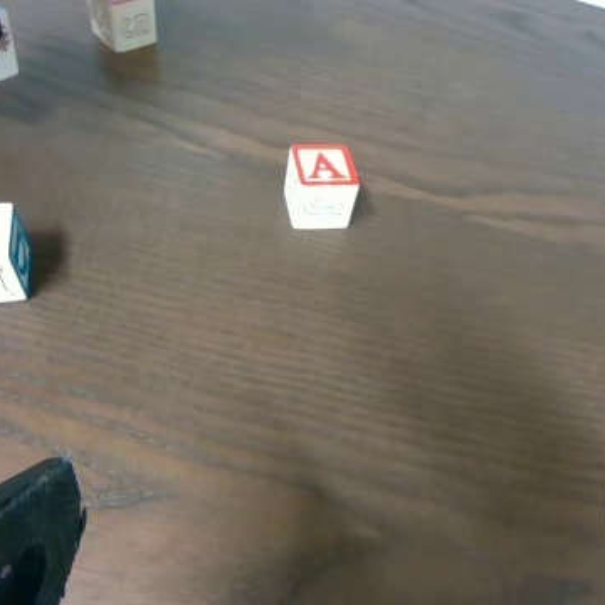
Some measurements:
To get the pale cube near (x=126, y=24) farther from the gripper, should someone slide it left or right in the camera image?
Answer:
left
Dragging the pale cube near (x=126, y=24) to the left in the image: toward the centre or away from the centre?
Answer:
away from the centre
